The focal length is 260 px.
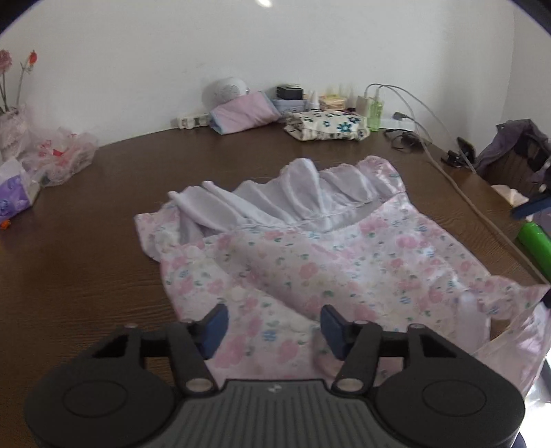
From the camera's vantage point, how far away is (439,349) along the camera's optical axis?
0.074m

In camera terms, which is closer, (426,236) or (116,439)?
(116,439)

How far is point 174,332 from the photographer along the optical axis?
89 mm

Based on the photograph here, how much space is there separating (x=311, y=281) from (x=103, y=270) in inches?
8.94

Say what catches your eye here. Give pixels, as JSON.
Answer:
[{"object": "white ruffled hem", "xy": [309, 248]}]

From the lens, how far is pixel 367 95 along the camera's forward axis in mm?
655

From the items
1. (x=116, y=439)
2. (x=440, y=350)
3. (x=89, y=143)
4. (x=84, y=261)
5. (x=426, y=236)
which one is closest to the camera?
(x=116, y=439)

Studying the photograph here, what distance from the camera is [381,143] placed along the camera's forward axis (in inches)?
23.60

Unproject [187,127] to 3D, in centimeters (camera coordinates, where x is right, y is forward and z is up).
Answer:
(-22.6, 57.8, 31.7)

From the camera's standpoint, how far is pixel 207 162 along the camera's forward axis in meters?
0.443

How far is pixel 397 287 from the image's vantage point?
24.3 cm

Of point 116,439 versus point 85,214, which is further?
point 85,214

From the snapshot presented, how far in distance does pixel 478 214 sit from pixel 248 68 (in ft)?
2.090

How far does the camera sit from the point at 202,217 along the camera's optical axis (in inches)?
11.09

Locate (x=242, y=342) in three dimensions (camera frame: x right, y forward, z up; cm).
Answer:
(-2.6, 19.2, -7.2)

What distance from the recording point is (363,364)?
6.9cm

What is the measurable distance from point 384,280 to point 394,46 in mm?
772

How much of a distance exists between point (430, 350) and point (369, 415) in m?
0.049
